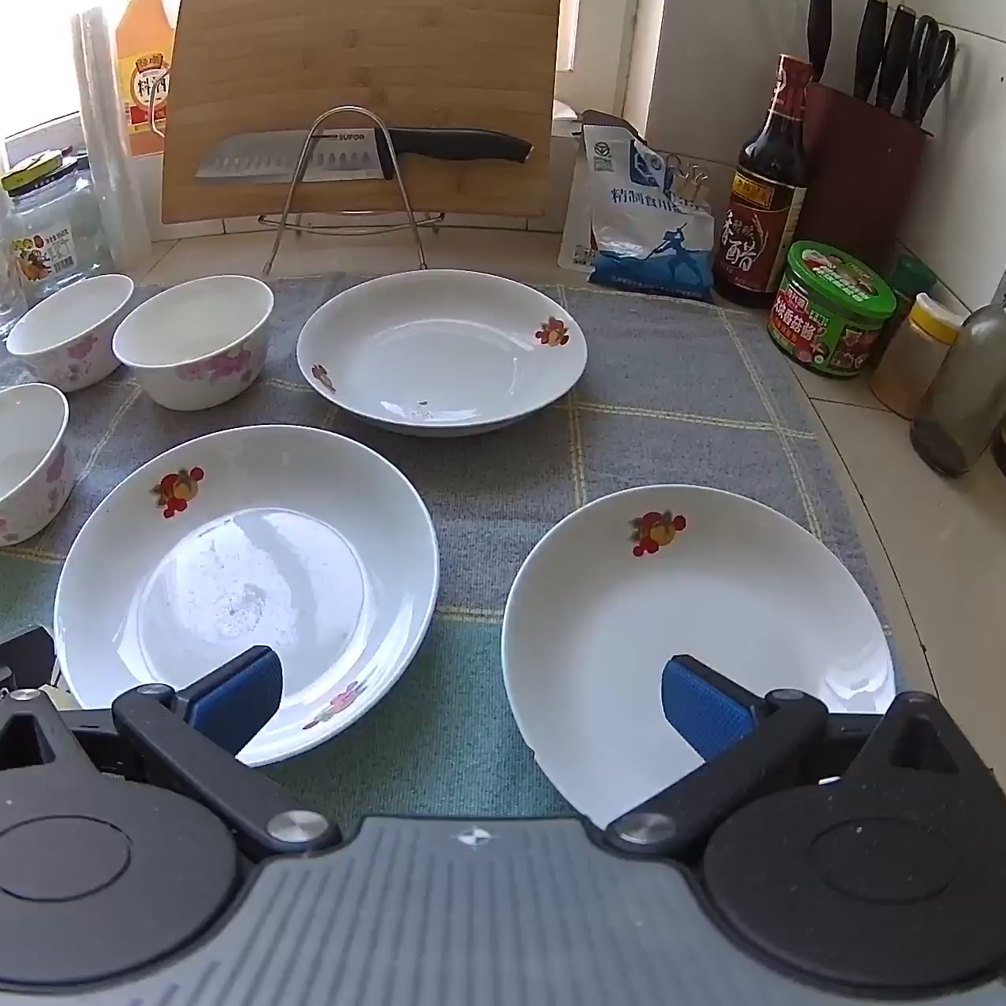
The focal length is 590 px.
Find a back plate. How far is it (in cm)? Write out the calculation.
Location: (443, 353)
Edge pixels: (296, 352), (587, 352)
Size in pixels = 587 - 296 = 291 px
Real size ≈ 18.0 cm
Depth = focal length * real size / size in pixels = 590 * 18.0 / 291 = 36.5 cm
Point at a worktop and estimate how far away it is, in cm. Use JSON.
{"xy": [970, 579], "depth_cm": 28.6}
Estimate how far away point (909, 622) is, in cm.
26.6
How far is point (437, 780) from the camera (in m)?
0.22
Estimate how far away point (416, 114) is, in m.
0.41
